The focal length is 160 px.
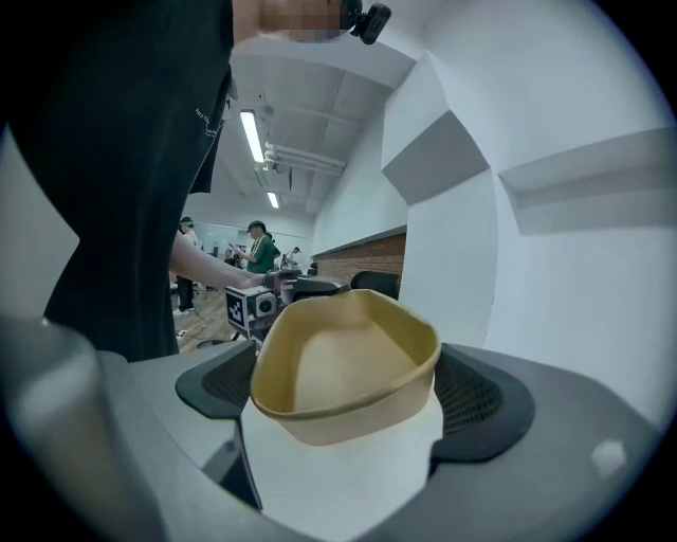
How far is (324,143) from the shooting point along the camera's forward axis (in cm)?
214.2

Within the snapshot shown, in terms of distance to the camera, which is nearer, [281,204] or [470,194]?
[470,194]

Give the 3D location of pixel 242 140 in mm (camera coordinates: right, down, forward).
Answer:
(-1710, -2217, 2111)

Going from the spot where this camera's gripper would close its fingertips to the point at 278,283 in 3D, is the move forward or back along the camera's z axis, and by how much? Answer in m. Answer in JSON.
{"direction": "forward", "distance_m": 0.133}

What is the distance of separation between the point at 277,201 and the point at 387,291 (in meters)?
4.58

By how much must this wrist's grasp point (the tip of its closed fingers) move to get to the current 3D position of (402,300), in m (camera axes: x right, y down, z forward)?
(0.272, 0.090, 0.545)

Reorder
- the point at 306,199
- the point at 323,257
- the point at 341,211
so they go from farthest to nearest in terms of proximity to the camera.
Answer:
the point at 306,199 > the point at 323,257 > the point at 341,211

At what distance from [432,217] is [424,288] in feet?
0.88

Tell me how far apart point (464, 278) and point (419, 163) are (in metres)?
0.43

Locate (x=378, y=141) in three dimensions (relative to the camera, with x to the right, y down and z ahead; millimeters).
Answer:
(343, -1139, 1217)

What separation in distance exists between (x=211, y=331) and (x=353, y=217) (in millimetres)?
2703

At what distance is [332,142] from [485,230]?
258.9 centimetres

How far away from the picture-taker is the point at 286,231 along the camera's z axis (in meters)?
4.91

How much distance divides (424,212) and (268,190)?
3.92 metres

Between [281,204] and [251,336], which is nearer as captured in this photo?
[251,336]

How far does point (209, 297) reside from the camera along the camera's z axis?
3539 millimetres

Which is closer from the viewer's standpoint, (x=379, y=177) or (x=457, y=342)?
(x=457, y=342)

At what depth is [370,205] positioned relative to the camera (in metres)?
1.25

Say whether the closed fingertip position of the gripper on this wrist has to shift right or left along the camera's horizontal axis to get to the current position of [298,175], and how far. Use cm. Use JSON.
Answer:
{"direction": "left", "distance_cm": 91.3}

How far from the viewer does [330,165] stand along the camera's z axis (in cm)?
231.8

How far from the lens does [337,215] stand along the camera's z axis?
229.7 centimetres

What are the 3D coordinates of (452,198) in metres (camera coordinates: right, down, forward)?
(0.379, -0.231, 0.454)

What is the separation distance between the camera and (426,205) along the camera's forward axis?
575 mm

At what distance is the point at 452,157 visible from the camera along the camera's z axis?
380mm

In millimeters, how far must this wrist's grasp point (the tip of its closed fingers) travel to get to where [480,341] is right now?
434

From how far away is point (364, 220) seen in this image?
4.365 feet

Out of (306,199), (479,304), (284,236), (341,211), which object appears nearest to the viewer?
(479,304)
